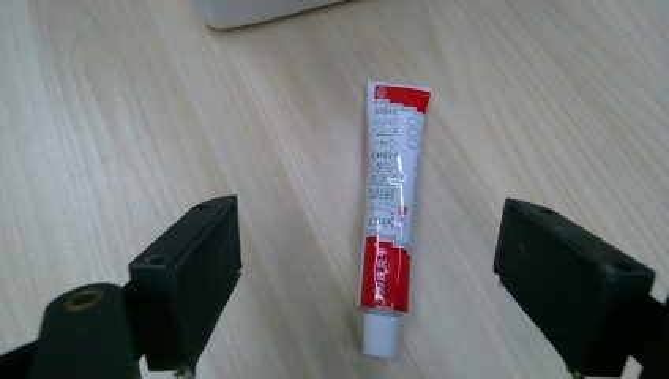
The white cap measures 1.3 centimeters across.
Seen from the camera, the white cap lies at a depth of 13.9 centimeters.
